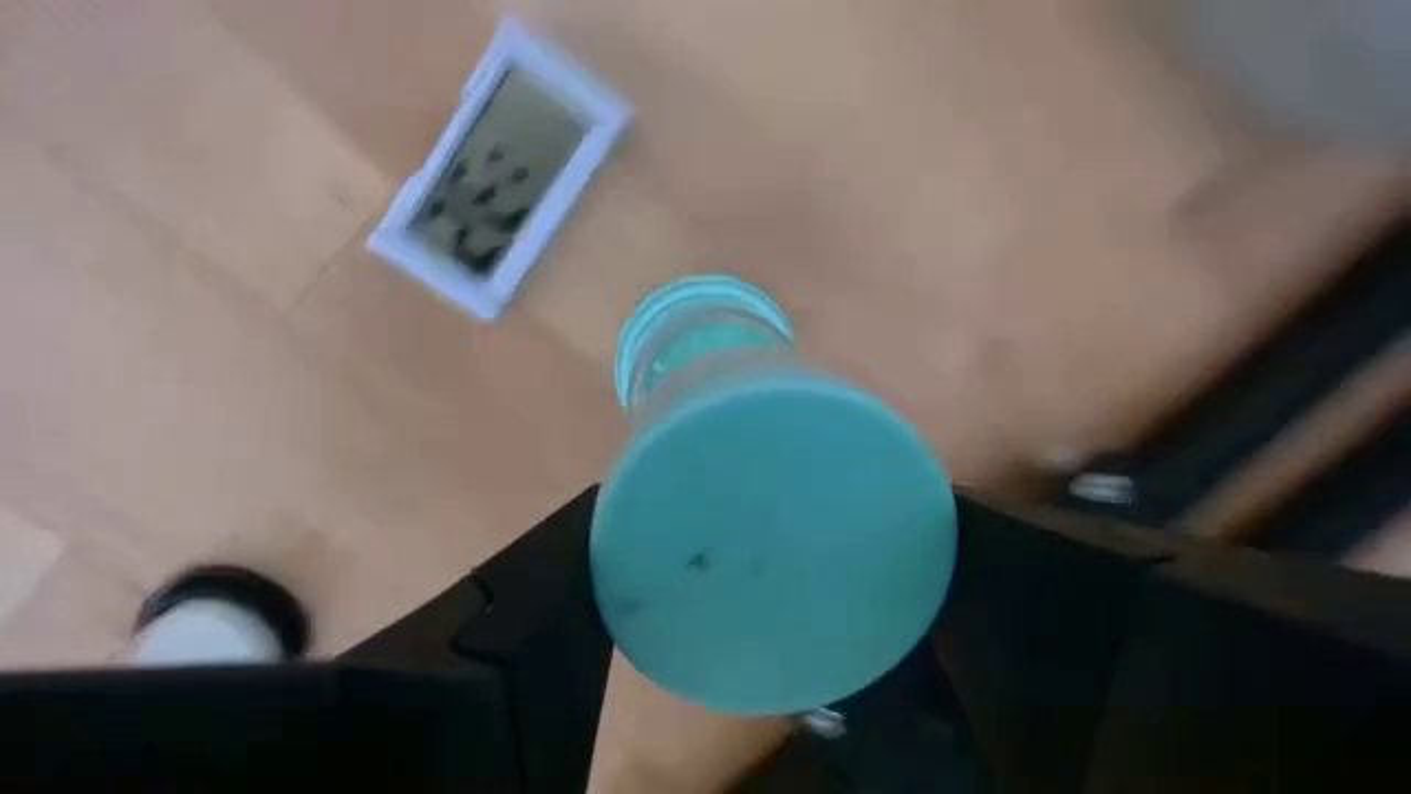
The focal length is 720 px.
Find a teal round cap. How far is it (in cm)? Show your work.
Pixel: (772, 548)
Edges: (598, 606), (946, 485)
Size in the image = √((946 - 598)² + (606 - 485)²) = 368 px
Actual size ≈ 4.2 cm
Depth = focal length × actual size / size in the image = 720 × 4.2 / 368 = 8.2 cm
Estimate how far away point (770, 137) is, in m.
0.18
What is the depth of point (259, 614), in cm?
20.6
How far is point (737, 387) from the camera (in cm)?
7.8
